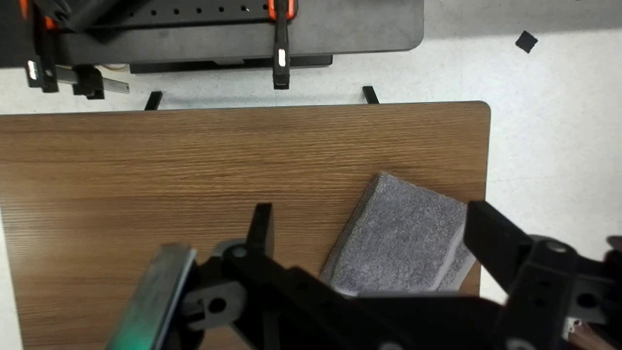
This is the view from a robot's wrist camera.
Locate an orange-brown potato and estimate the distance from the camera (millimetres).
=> no orange-brown potato visible
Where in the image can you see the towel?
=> (x=403, y=238)
